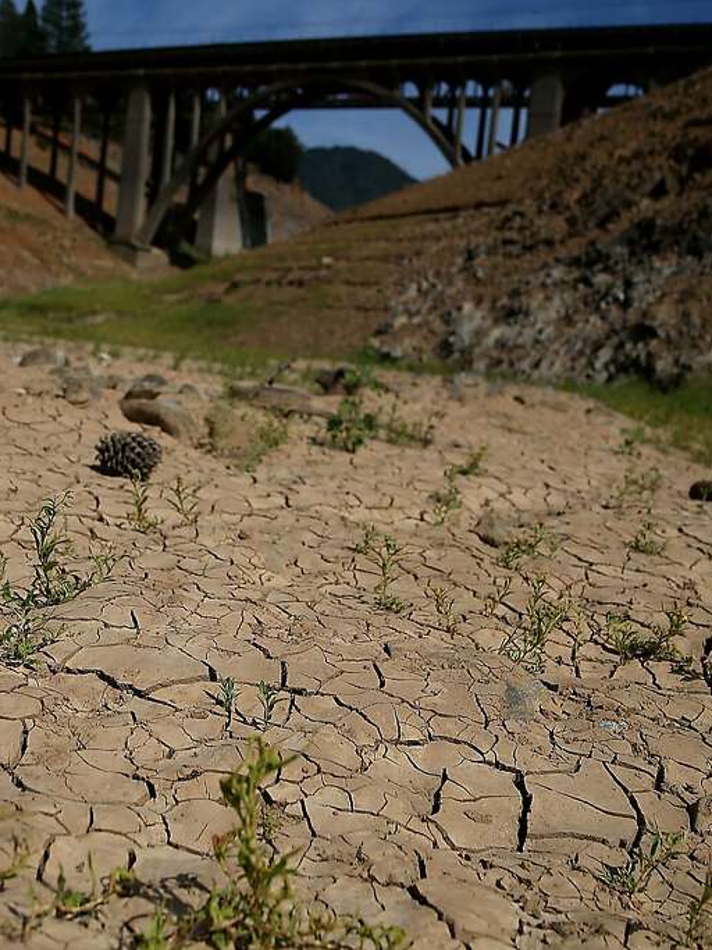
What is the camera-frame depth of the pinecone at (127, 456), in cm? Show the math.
Edge pixels: (93, 456), (162, 456)
Actual span across the view ~ 37.8 cm
Span in the image = 162 - 93 = 69 px
Focal length ~ 760 px
Distance from the camera = focal length * actual span / span in the image = 760 * 37.8 / 69 = 416.3 cm
